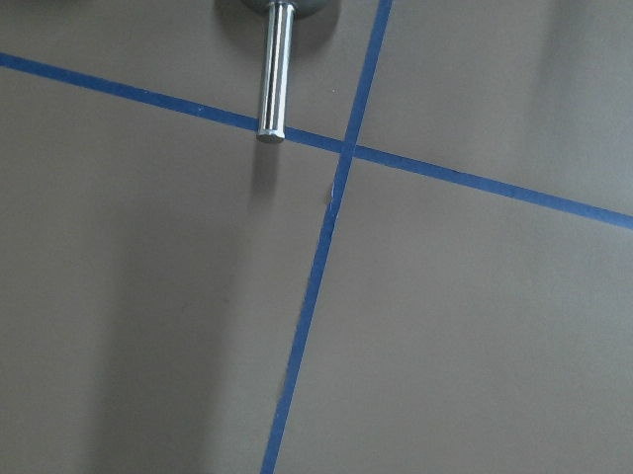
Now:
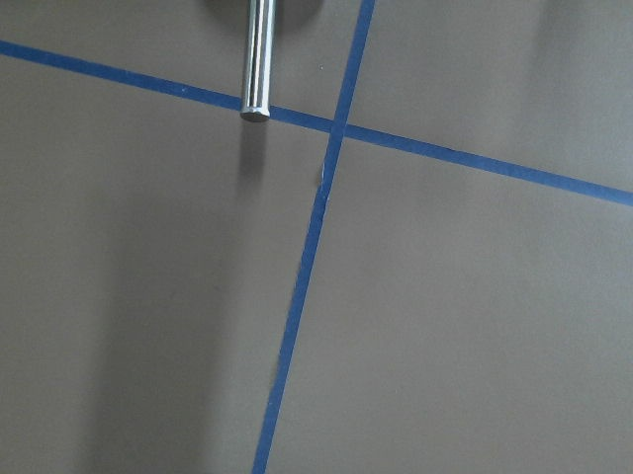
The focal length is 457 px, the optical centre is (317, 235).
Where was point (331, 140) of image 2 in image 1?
[341, 160]
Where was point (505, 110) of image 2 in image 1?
[509, 134]
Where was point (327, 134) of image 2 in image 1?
[337, 155]
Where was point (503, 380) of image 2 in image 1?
[504, 396]
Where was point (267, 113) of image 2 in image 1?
[282, 135]
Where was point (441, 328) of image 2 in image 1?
[445, 344]
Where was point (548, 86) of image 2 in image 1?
[550, 112]
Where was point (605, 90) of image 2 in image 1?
[605, 117]
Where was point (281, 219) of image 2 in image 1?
[291, 236]
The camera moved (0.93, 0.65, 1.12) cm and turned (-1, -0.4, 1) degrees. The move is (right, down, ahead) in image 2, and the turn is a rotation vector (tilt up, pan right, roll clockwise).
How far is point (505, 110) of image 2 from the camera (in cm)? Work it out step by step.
In image 1: (509, 134)
Lens distortion: small
Corrected for the turn = (509, 134) rotated by (1, 0.4, -1) degrees = (512, 122)
Parallax in y = 122 − 110 = 12 px
Pixels from centre = 122 − 235 = -113 px
Depth = (focal length × move down − pixels from centre × move ahead) ÷ parallax = (457 × 0.65 − (-113) × 1.12) ÷ 12 = (297.05 − (-126.56)) ÷ 12 = 423.61 ÷ 12 = 35.3 cm
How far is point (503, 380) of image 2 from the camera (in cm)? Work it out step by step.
In image 1: (504, 396)
Lens distortion: small
Corrected for the turn = (504, 396) rotated by (1, 0.4, -1) degrees = (509, 384)
Parallax in x = 509 − 503 = 6 px, too small to triangulate
Depth by eye ≈ 35.3 cm
